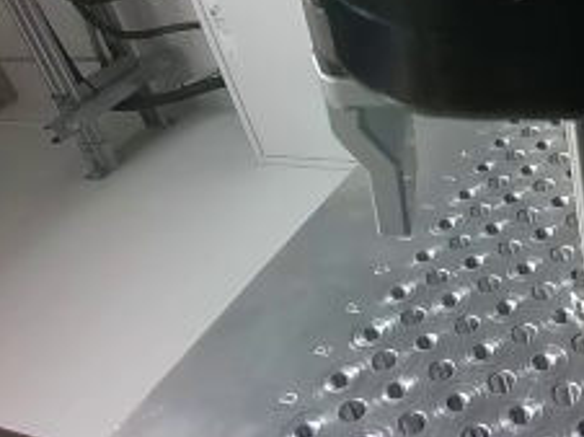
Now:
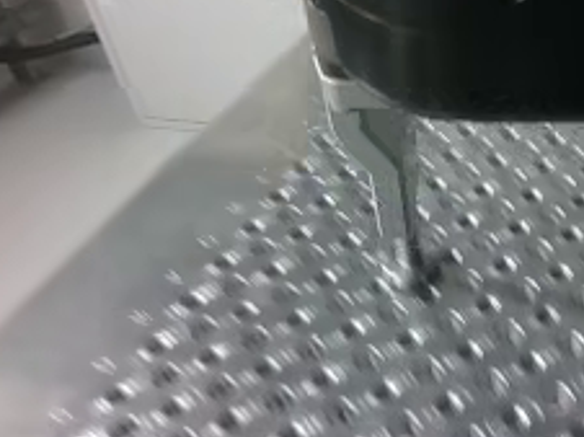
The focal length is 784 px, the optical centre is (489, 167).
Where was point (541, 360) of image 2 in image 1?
out of view
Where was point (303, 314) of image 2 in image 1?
[489, 345]
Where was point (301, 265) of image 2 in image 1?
[480, 294]
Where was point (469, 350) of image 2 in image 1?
out of view
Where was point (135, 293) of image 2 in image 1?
[315, 326]
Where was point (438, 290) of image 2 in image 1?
out of view
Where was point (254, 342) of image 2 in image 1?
[441, 375]
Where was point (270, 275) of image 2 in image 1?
[450, 306]
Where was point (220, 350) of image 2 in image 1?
[409, 384]
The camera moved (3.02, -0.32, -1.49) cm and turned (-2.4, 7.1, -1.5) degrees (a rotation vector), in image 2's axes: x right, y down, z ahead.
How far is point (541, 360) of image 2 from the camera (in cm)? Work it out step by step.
Match in image 1: out of view, so can't triangulate
Depth ≈ 23.9 cm
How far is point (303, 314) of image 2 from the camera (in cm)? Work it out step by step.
Match in image 1: (489, 345)
Lens distortion: small
Corrected for the turn = (489, 345) rotated by (2.4, -7.1, 1.5) degrees = (388, 311)
Parallax in x = 388 − 303 = 85 px
Pixels from centre = 388 − 489 = -101 px
Depth = (focal length × move right − pixels from centre × move ahead) ÷ parallax = (784 × 3.02 − (-101) × (-1.49)) ÷ 85 = (2367.68 − 150.49) ÷ 85 = 2217.19 ÷ 85 = 26.1 cm
